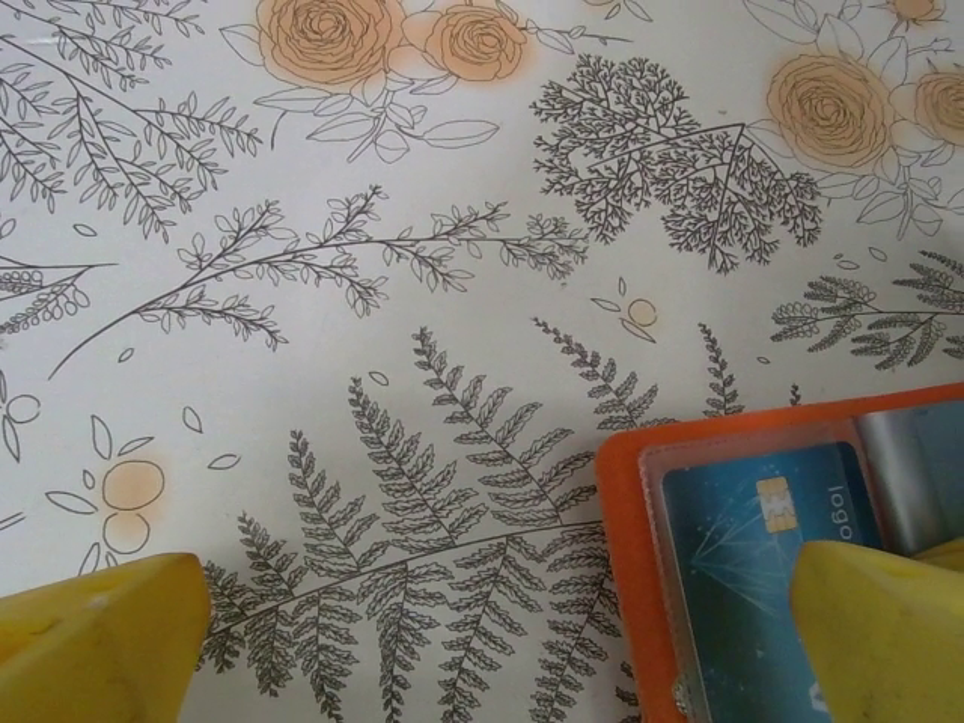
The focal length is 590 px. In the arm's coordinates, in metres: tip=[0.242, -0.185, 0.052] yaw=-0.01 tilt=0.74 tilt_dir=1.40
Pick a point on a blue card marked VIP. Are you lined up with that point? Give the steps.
Blue card marked VIP: pixel (744, 515)
Where the gripper would land if lowered straight down: (472, 564)
Gap right in the image ≈ 0.054 m
Gap up in the image ≈ 0.009 m
Image right, in the arm's axes = (cos(yaw), sin(yaw)) = (cos(-0.01), sin(-0.01)) = (1.000, -0.010)
Image up, in the arm's axes = (-sin(yaw), cos(yaw)) = (0.010, 1.000)
Move = gap right × image right + gap up × image up = 0.054 × (1.000, -0.010) + 0.009 × (0.010, 1.000) = (0.054, 0.008) m
Target = tip + move = (0.242, -0.185) + (0.054, 0.008) = (0.296, -0.177) m
Distance to move = √(0.054² + 0.008²) = 0.055 m
Lined up (within 0.02 m)? 0.055 ≥ 0.02, so no
